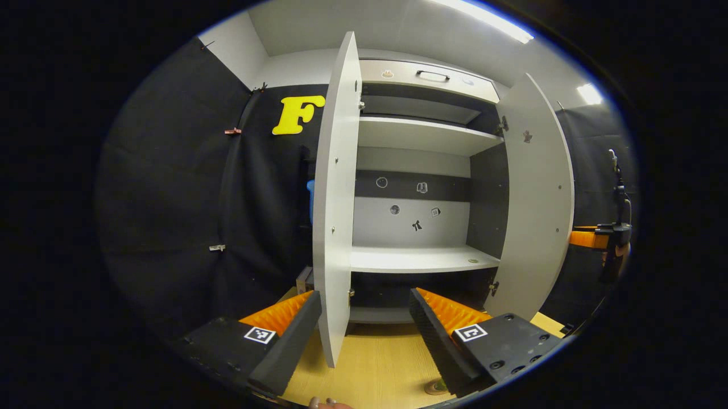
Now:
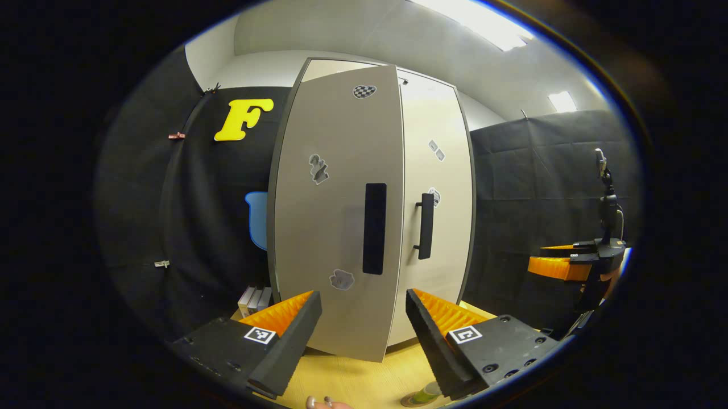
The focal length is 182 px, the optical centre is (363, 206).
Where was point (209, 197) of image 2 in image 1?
[270, 185]
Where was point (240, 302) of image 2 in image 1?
[298, 279]
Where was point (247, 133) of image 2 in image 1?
[304, 127]
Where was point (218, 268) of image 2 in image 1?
[274, 251]
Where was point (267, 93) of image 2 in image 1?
[313, 90]
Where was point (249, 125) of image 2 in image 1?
[305, 120]
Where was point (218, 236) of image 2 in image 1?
[278, 221]
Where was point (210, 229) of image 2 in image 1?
[269, 214]
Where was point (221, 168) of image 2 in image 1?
[281, 159]
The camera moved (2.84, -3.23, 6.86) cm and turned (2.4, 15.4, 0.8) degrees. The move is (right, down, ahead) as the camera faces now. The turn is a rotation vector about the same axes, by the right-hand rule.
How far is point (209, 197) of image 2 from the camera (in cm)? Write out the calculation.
In image 1: (270, 185)
Lens distortion: too large to triangulate
Depth by eye ≈ 64.4 cm
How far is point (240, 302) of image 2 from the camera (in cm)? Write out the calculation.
In image 1: (298, 279)
Lens distortion: too large to triangulate
Depth by eye ≈ 39.7 cm
